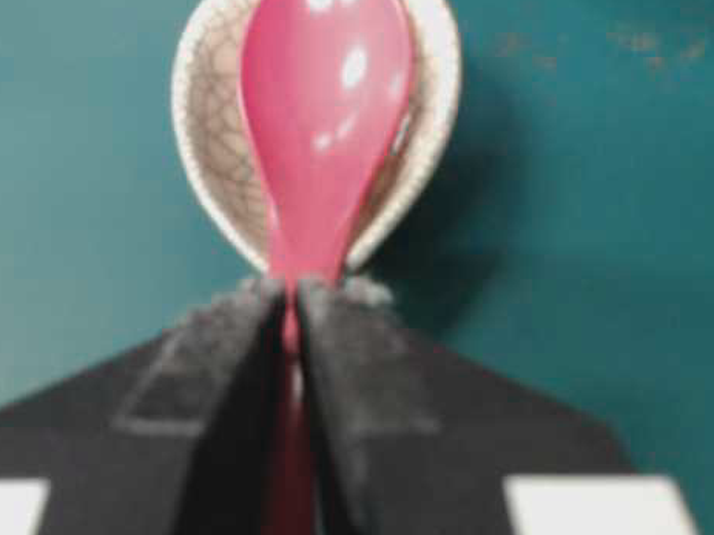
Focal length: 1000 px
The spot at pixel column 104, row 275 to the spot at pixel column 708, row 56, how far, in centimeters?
15.3
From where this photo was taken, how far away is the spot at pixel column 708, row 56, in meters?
0.246
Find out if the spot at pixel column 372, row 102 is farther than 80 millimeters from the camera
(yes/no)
Yes.
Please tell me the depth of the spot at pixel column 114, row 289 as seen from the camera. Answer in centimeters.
22.5
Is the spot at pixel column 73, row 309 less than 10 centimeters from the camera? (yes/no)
No.
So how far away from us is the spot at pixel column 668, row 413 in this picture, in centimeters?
20.1
